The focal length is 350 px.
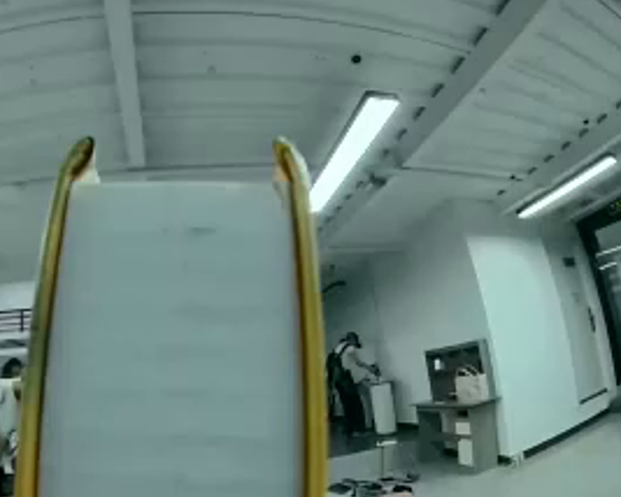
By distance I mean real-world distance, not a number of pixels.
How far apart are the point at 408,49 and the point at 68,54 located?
190.4 centimetres

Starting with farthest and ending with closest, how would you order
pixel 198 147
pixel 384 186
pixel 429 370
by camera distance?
pixel 429 370 > pixel 384 186 > pixel 198 147

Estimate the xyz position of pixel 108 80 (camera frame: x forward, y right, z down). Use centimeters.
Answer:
(166.5, -104.0, -98.9)

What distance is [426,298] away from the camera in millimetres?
4403

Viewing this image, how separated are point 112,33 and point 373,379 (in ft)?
16.234

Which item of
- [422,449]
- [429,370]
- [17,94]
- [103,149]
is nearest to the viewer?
[17,94]

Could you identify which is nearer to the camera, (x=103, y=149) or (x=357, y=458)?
(x=103, y=149)

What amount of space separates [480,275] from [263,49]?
315.0cm

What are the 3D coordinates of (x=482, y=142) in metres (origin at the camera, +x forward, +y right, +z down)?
(3.251, 1.572, -0.956)

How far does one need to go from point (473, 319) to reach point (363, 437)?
6.636ft

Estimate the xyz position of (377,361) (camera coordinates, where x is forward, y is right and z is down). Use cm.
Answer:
(507.2, 102.1, 158.4)

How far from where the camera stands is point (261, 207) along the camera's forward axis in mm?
78

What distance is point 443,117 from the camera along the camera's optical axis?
8.247 feet

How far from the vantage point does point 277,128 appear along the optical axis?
2.518 metres

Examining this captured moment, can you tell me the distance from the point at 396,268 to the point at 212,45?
3.759 metres

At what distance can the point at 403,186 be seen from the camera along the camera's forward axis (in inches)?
143.23

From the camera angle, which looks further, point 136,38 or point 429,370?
point 429,370

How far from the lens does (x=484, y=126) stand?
118.49 inches

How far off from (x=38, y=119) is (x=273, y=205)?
2393 millimetres

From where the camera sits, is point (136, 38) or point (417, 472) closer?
point (136, 38)

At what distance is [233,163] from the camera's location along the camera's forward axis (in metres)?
2.721

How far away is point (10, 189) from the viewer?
1960 mm

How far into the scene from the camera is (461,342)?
3934 mm
